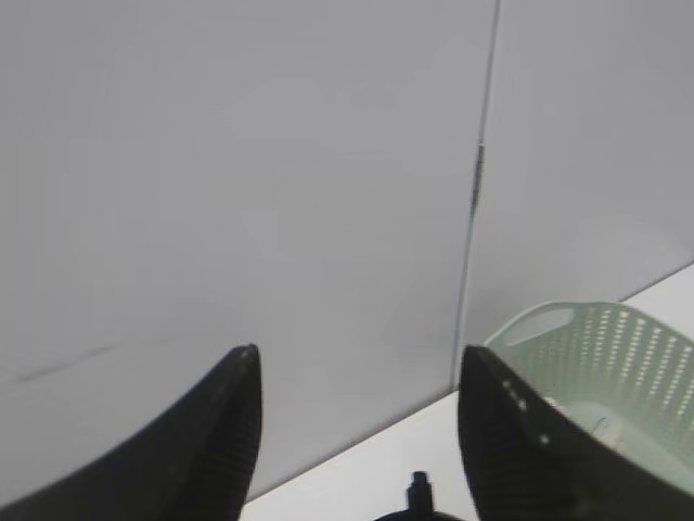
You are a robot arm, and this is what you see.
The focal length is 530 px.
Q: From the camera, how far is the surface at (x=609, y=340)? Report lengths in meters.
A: 0.415 meters
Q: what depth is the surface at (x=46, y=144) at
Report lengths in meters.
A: 0.206 meters
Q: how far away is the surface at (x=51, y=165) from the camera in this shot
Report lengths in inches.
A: 8.2 inches
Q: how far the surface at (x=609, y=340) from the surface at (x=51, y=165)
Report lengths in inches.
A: 15.5 inches
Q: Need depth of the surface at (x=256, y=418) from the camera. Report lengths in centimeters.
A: 11.3 centimeters
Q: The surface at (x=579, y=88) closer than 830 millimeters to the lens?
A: Yes
